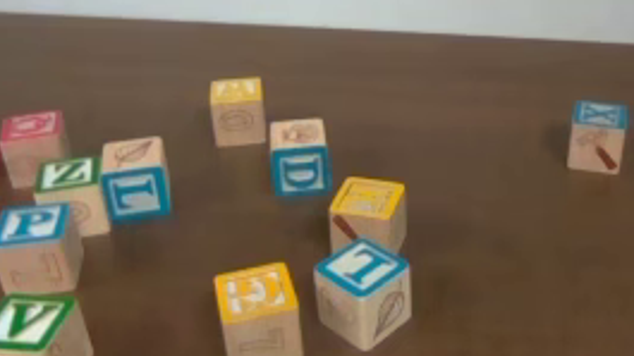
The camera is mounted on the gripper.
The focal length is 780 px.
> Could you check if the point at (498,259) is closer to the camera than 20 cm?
no
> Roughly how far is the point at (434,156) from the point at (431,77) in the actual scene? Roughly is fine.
11 cm
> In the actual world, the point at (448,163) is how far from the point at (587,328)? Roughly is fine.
15 cm
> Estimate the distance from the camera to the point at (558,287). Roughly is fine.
36 cm
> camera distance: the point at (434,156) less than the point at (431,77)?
yes
